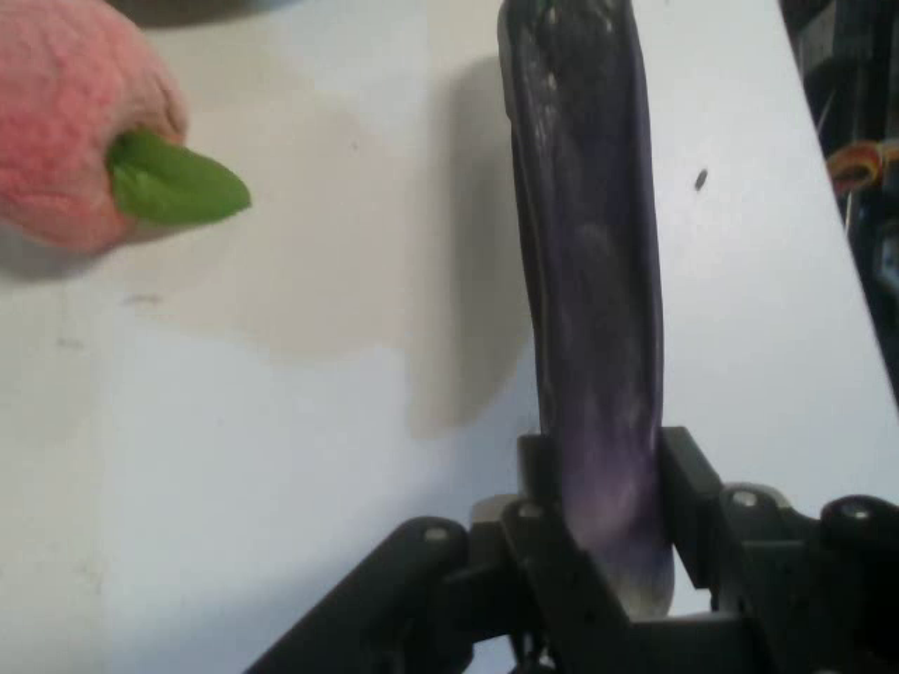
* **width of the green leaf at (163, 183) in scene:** 2.4 cm
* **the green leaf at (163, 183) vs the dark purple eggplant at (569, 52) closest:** the dark purple eggplant
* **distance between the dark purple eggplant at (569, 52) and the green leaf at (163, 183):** 12.9 cm
